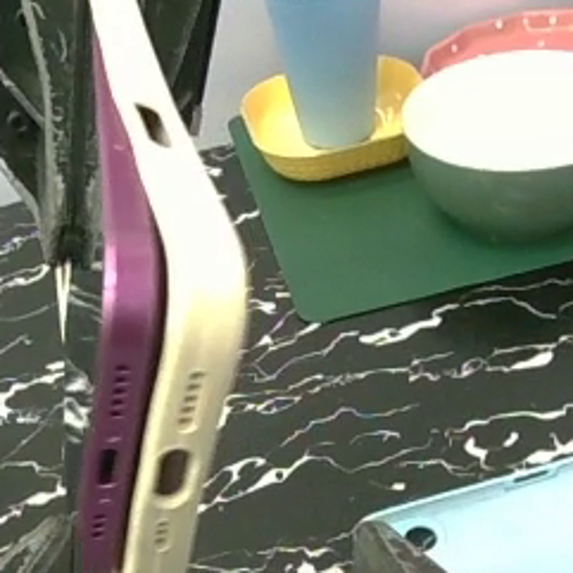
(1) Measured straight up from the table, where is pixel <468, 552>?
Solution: Its height is 0mm.
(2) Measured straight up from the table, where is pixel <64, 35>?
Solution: It's 299mm up.
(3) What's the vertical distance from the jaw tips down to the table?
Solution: The drop is 271mm.
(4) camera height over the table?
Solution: The camera is at 387mm.
